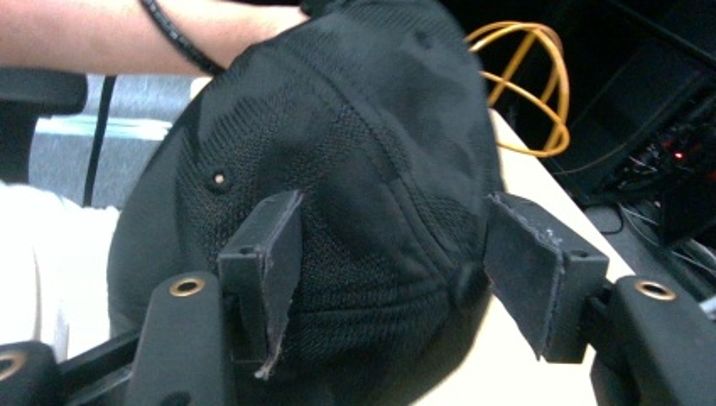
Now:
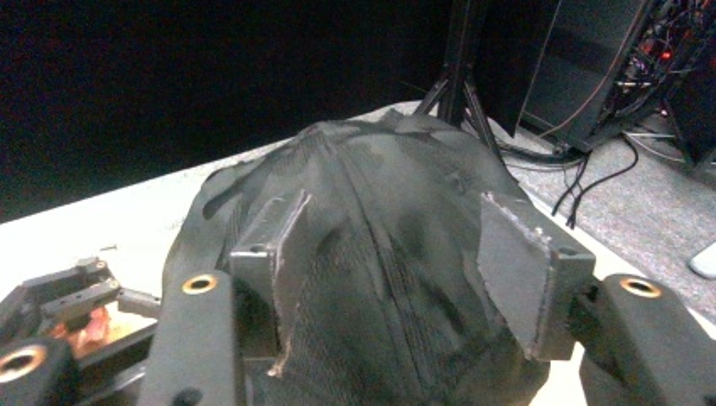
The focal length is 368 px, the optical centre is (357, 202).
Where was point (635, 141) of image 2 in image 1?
[626, 215]
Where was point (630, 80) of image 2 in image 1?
[642, 162]
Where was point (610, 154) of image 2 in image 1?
[602, 217]
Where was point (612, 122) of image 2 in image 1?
[613, 192]
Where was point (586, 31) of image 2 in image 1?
[625, 103]
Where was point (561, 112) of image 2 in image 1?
[575, 160]
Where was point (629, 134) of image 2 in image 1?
[622, 208]
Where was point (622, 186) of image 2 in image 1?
hidden
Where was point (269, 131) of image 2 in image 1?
hidden
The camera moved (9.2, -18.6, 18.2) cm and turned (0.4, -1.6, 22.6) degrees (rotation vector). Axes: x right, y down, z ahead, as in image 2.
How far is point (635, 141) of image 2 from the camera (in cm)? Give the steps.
Match in image 1: (626, 215)
Lens distortion: small
Corrected for the turn = (626, 215) rotated by (-0.4, 1.6, -22.6) degrees = (626, 109)
Shift in y = 109 - 141 = -32 px
Pixels from centre = 109 - 202 = -93 px
Depth = (focal length × move down - pixels from centre × move ahead) / shift = (368 × (-18.6) - (-93) × 18.2) / (-32) = (-6844.8 - (-1692.6)) / (-32) = -5152.2 / (-32) = 161.0 cm
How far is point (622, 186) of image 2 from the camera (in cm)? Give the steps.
Match in image 1: hidden, so can't triangulate
Estimated depth ≈ 141.0 cm
